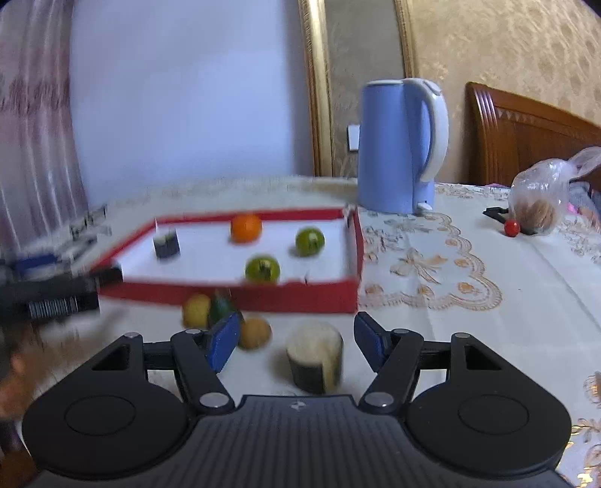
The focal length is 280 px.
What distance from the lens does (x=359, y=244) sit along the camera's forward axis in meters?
0.295

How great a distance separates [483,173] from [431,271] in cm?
86.8

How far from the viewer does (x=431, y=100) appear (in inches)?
13.11

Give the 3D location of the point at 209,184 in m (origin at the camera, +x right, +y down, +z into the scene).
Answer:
(-0.267, -0.202, 0.813)

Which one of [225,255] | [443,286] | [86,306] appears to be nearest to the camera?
[86,306]

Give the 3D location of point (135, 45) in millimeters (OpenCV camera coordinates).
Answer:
(-754, -951, 875)

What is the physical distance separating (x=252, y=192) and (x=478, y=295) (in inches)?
21.51

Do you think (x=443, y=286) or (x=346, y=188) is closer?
(x=443, y=286)

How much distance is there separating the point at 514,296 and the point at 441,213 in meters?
0.257

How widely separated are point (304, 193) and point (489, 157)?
773 mm

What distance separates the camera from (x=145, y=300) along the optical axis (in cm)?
26.1

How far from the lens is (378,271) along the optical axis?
29.4 cm

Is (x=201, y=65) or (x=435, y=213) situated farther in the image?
(x=201, y=65)

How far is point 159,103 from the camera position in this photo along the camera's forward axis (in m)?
1.001

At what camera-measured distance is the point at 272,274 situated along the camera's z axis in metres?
0.267

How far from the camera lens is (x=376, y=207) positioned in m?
0.475

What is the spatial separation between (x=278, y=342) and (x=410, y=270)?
0.550 ft

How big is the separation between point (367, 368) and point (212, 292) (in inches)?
5.60

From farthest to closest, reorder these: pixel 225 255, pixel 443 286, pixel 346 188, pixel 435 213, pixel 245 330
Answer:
pixel 346 188, pixel 435 213, pixel 225 255, pixel 443 286, pixel 245 330

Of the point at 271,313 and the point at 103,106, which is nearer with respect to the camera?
the point at 271,313

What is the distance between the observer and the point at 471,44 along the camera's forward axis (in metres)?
0.752

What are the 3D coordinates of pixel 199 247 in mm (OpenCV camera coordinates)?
(-140, -4, 384)

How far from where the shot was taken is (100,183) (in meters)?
1.164
